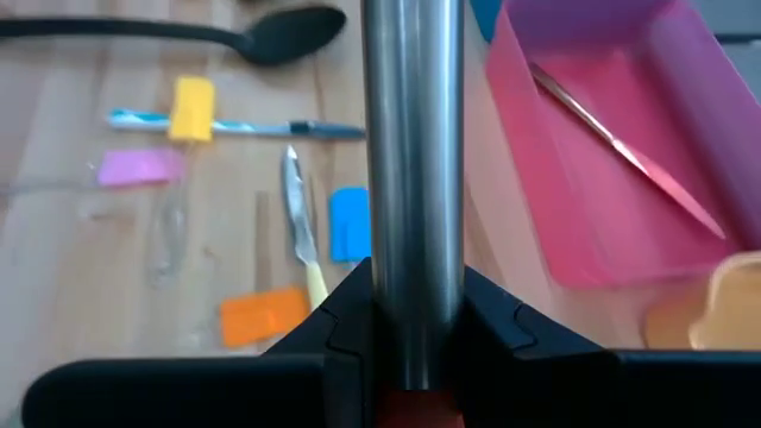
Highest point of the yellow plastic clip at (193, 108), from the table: 18 mm.
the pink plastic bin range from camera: 388 mm.
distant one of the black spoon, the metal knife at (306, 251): The black spoon.
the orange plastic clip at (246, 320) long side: 59 mm.
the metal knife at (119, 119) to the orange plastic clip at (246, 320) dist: 203 mm.
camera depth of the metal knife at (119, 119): 317 mm.
